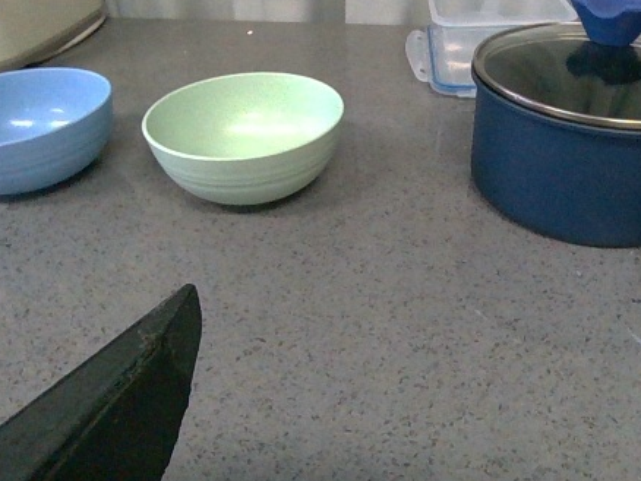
Q1. Work out how far left or right the green bowl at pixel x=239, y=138 is from the claw. (in metres) Use signs: + is left.
A1. +0.12

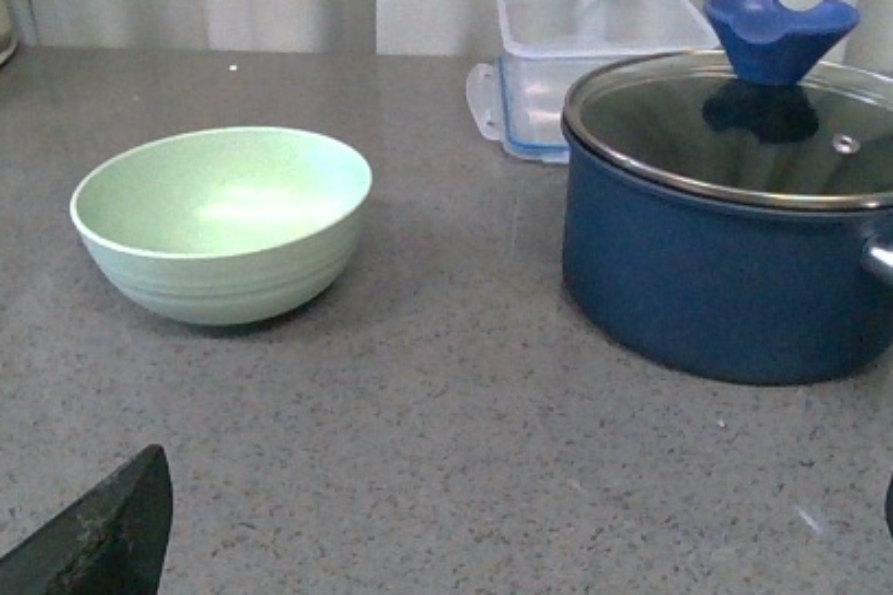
Q2. Work out how far left or right the green bowl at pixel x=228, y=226 is from the claw. (in metres) Positive means left.
A2. +0.12

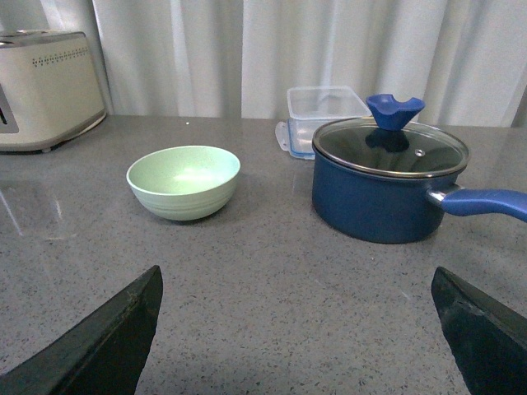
Q3. Work out how far left or right the green bowl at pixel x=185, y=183 is from the claw. (in metres) Use signs: + is left.
A3. +0.12

